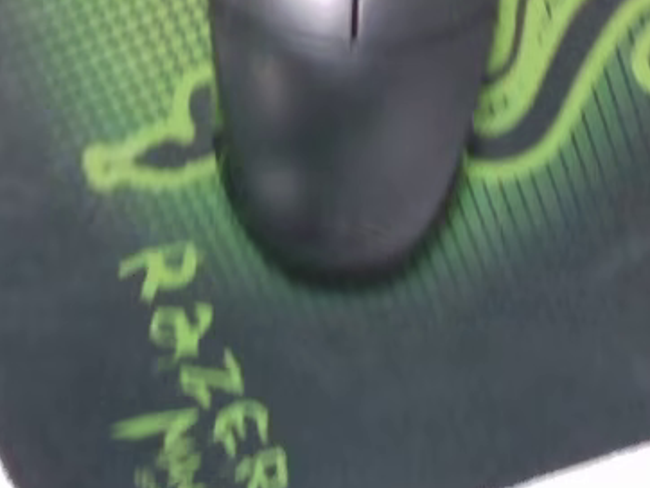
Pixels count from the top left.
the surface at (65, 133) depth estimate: 24.9 cm.
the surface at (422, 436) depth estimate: 27.4 cm.
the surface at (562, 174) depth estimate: 25.6 cm.
